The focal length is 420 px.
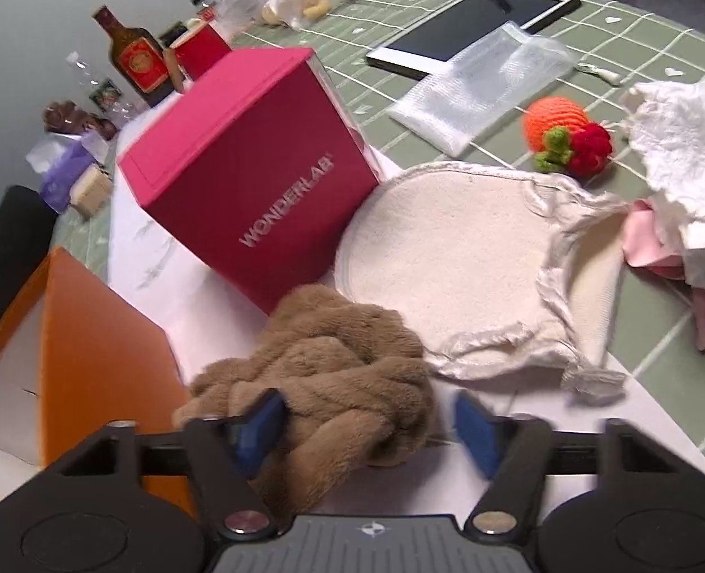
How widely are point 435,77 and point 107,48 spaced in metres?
0.856

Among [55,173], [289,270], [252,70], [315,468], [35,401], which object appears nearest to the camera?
[315,468]

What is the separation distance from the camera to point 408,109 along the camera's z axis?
1.022ft

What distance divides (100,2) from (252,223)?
0.914 meters

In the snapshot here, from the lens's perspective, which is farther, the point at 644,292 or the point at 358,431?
the point at 644,292

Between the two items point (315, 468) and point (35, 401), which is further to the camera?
point (35, 401)

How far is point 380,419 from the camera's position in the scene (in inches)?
5.41

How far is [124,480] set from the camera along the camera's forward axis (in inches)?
2.59

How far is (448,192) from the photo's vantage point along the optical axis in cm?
24.8

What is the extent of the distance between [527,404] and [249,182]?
173 mm

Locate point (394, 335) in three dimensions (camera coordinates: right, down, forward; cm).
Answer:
(1.7, 1.9, 16.4)

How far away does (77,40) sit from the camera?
27.18 inches

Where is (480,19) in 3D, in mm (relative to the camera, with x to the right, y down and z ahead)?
(129, -279, 359)

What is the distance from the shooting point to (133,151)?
0.803 ft

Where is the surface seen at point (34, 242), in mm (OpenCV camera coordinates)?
(-625, -90, 653)

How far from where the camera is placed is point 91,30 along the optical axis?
0.693 meters

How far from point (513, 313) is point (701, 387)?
101 millimetres

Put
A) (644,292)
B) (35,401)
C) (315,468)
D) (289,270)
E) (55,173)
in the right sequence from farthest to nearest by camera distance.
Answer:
(55,173)
(35,401)
(289,270)
(644,292)
(315,468)

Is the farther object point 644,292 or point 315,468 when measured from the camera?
point 644,292

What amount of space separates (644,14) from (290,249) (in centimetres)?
40.5

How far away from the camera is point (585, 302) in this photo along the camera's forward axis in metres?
0.173

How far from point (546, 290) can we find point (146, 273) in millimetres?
364

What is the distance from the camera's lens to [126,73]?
684 mm
